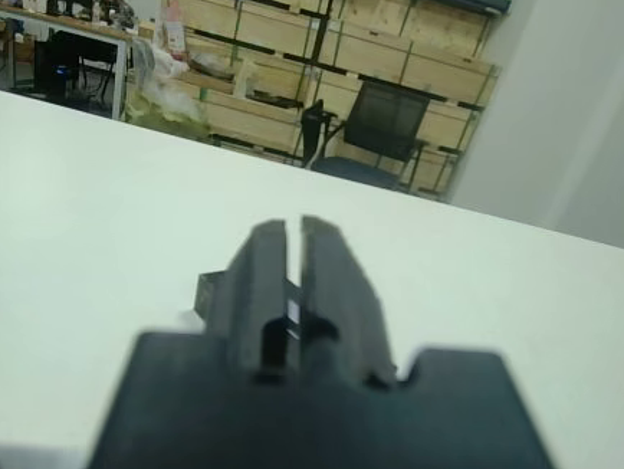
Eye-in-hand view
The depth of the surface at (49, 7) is 311 centimetres.
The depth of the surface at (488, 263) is 48 centimetres.
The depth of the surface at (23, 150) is 43 centimetres.
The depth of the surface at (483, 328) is 33 centimetres.
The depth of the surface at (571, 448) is 23 centimetres.
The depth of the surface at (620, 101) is 254 centimetres.
